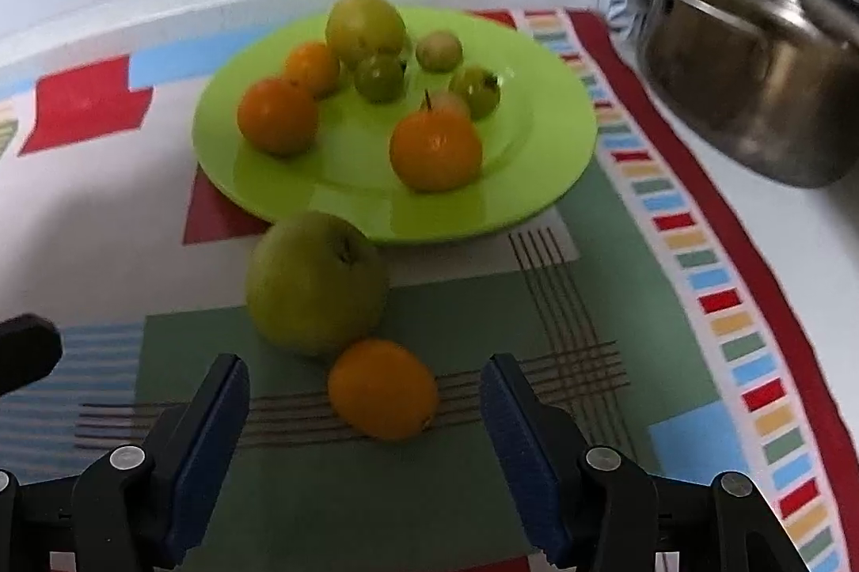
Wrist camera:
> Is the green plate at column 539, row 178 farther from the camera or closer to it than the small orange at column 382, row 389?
farther
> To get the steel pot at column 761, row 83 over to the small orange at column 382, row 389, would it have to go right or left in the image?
left
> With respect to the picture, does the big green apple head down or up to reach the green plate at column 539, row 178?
up
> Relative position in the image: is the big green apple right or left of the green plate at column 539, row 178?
left
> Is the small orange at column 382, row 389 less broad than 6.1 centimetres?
Yep.
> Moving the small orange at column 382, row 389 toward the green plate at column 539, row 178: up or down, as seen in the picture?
up
